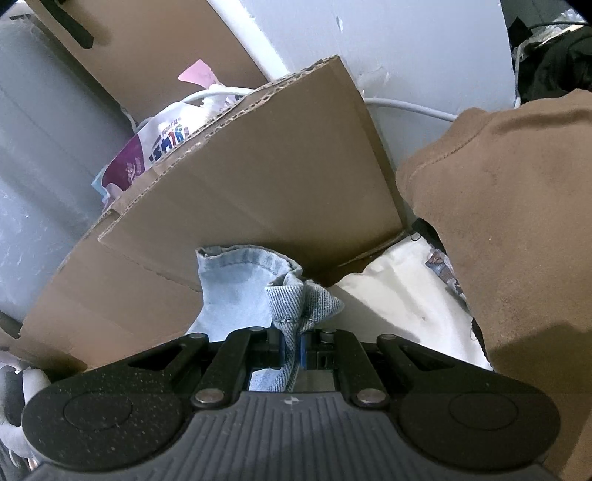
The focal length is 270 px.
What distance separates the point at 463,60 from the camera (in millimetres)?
145

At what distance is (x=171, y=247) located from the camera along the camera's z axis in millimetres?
247

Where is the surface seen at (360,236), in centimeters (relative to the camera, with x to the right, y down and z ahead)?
(6.5, -1.4, 25.9)

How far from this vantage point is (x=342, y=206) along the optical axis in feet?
0.732

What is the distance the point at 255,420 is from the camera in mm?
48

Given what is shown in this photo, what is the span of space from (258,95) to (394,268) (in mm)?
192

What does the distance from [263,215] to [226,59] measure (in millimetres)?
351

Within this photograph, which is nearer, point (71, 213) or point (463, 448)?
point (463, 448)

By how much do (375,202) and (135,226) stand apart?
211 millimetres

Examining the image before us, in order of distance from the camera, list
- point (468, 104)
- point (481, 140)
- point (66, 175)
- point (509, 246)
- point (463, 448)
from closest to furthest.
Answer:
point (463, 448) < point (509, 246) < point (481, 140) < point (468, 104) < point (66, 175)

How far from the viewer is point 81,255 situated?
288 mm

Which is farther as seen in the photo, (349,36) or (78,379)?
(349,36)

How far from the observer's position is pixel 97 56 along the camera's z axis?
0.305 meters

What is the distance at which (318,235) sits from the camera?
25.1 centimetres

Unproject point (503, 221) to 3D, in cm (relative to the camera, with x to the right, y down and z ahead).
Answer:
(11.1, -1.6, 11.3)

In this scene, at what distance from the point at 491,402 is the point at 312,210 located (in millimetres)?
196

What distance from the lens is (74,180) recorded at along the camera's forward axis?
28.1 centimetres
